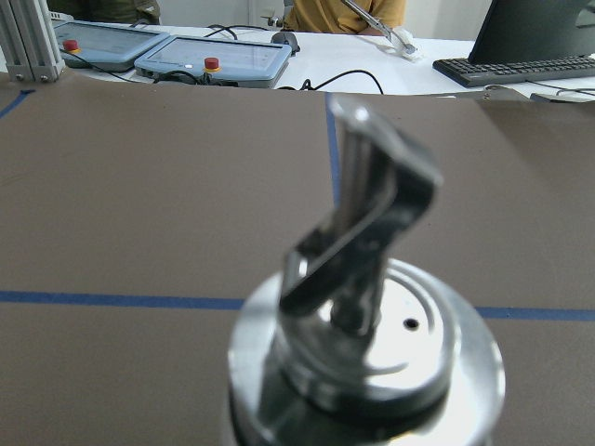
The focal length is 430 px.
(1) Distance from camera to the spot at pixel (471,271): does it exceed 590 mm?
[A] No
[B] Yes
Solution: A
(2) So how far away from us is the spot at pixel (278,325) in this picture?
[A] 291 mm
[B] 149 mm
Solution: B
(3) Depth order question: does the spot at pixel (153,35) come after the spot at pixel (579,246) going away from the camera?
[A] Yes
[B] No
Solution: A
